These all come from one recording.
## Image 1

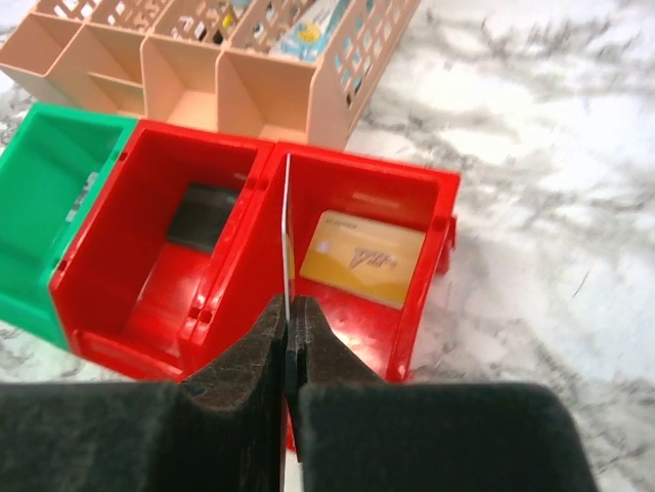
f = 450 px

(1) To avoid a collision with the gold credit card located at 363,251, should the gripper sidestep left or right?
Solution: left
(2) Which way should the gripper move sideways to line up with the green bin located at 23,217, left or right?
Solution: left
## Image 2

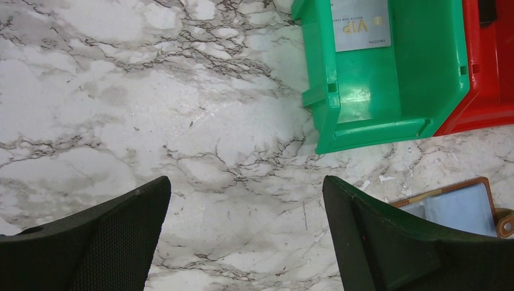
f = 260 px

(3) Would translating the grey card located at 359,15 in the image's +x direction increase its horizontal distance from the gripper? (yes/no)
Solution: yes
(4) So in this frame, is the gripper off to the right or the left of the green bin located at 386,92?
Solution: left
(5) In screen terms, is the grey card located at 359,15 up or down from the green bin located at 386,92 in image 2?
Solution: up
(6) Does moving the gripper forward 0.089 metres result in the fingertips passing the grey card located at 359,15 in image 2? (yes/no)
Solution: no
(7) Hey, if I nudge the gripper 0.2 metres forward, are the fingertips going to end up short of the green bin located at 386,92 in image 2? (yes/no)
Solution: no
